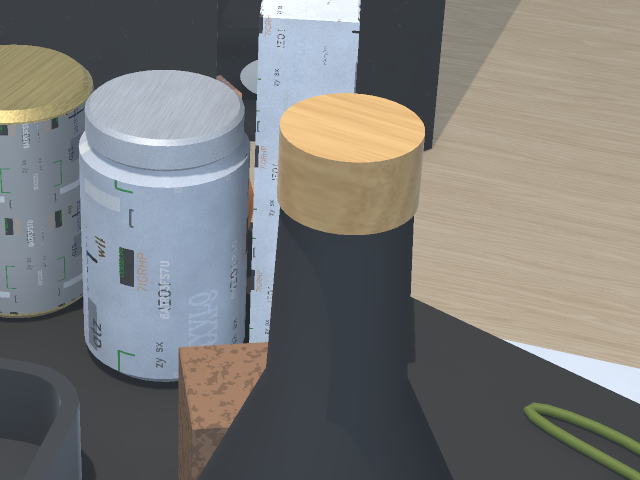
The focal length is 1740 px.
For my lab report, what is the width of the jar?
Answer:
72 mm.
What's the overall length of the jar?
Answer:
137 mm.
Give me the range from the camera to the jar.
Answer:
729 mm.
